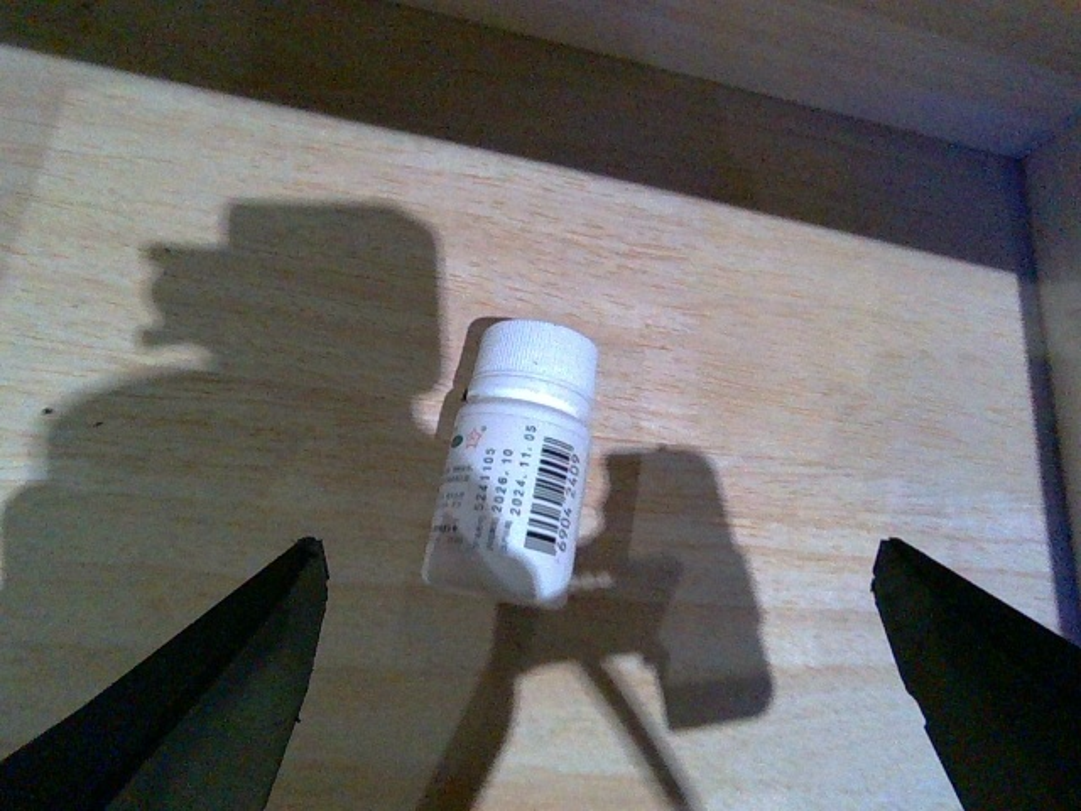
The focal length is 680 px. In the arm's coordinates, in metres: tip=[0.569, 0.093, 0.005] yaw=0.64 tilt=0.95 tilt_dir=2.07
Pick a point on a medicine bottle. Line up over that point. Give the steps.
Medicine bottle: pixel (516, 463)
Spot straight below the gripper: (553, 591)
Offset right in the image ≈ -0.008 m
Offset up in the image ≈ 0.022 m
Image right, in the arm's axes = (cos(yaw), sin(yaw)) = (cos(0.64), sin(0.64)) = (0.802, 0.597)
Image up, in the arm's axes = (-sin(yaw), cos(yaw)) = (-0.597, 0.802)
Move = offset right × image right + offset up × image up = -0.008 × (0.802, 0.597) + 0.022 × (-0.597, 0.802) = (-0.020, 0.013) m
Target = tip + move = (0.569, 0.093) + (-0.020, 0.013) = (0.549, 0.106) m
Length of the move = √((-0.020)² + 0.013²) = 0.024 m
Lined up to begin with (within 0.02 m)? 0.024 ≥ 0.02, so no
